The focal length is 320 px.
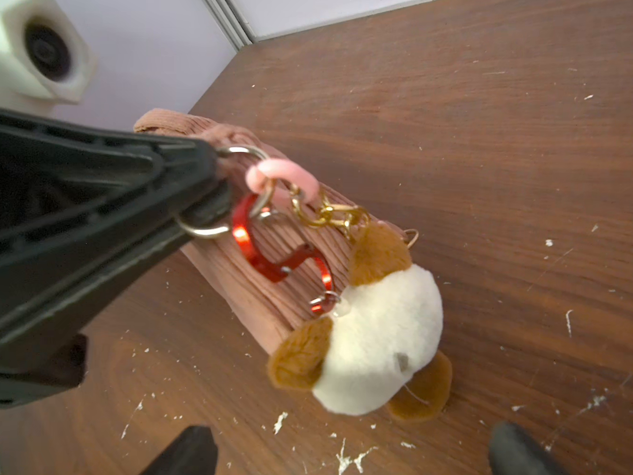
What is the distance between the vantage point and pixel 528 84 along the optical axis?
0.967 ft

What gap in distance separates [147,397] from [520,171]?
0.393m

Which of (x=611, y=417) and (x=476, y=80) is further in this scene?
(x=476, y=80)

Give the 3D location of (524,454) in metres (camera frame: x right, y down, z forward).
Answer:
(0.048, 0.047, 0.068)

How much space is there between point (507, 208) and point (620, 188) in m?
0.067

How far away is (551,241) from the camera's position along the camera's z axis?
20.2cm

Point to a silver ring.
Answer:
[200,232]

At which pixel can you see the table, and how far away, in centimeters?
(563, 162), 23.0 centimeters

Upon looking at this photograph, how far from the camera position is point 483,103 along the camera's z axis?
313 mm

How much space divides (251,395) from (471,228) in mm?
216

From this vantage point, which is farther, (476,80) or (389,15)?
(389,15)

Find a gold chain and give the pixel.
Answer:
[330,214]

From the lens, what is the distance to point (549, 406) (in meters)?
0.156

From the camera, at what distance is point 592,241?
0.187 metres

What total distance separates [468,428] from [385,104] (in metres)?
0.345

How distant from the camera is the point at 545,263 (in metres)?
0.196

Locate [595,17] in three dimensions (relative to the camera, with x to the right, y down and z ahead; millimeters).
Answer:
(272, -200, 297)

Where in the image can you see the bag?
(232, 286)

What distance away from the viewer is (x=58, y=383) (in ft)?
0.364

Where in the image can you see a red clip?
(257, 259)

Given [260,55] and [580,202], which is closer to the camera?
[580,202]

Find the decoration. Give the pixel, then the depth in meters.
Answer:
[380, 340], 0.126 meters

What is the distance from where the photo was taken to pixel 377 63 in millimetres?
467
